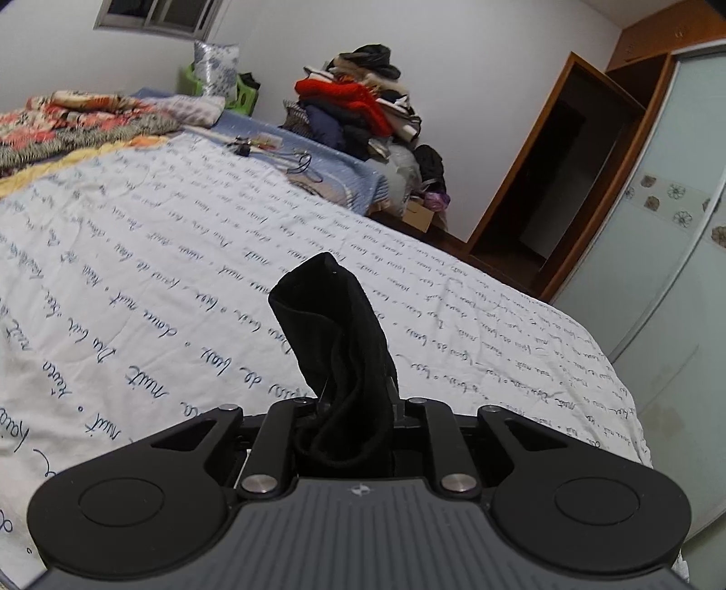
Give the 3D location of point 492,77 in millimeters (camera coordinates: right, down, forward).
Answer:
(1022, -1765, 2091)

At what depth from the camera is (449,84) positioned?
218.9 centimetres

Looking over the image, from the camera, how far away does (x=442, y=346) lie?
1.587ft

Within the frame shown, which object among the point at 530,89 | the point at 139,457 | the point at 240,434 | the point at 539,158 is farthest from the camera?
the point at 539,158

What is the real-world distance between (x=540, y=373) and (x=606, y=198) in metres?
1.49

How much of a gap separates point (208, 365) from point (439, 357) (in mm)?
303

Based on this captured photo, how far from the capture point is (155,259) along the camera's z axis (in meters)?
0.37

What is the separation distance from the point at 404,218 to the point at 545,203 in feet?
7.08

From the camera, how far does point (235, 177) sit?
26.96 inches

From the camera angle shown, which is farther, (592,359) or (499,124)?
(499,124)

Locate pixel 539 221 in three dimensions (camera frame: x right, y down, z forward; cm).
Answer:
(210.9, -96.6, 355.6)

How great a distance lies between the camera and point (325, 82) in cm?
189.7

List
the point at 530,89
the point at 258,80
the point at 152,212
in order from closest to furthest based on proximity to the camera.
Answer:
the point at 152,212
the point at 530,89
the point at 258,80

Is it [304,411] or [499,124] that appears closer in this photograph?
[304,411]

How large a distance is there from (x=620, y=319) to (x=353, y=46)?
2616 mm

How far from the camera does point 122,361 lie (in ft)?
0.81

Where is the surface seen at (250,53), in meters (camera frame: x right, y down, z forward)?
(-0.973, -2.185, 2.263)

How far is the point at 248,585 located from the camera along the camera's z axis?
3.3 centimetres

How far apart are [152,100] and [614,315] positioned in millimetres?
2159

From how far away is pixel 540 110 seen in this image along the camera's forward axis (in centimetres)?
213.6

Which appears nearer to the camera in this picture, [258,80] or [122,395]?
[122,395]

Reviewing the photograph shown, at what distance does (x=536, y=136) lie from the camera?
2.25 meters

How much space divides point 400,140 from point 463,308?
2.03 metres
